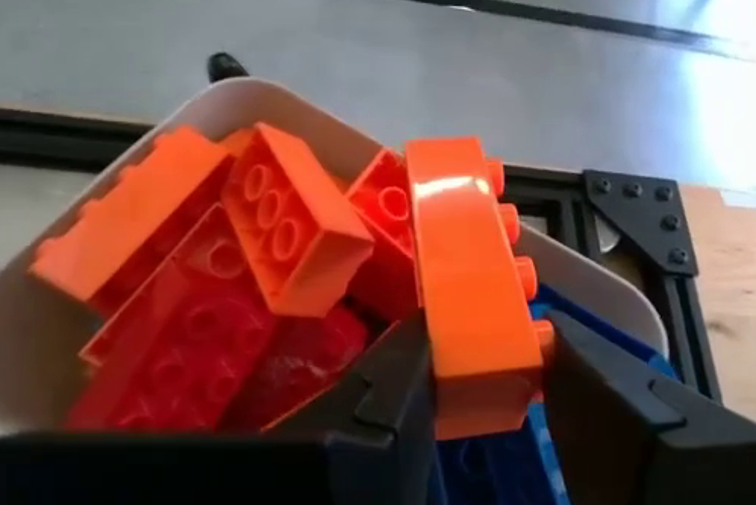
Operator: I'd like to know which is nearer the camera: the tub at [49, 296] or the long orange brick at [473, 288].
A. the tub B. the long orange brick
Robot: B
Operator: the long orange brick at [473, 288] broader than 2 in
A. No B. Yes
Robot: A
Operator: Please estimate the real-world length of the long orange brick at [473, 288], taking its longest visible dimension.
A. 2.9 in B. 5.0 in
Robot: A
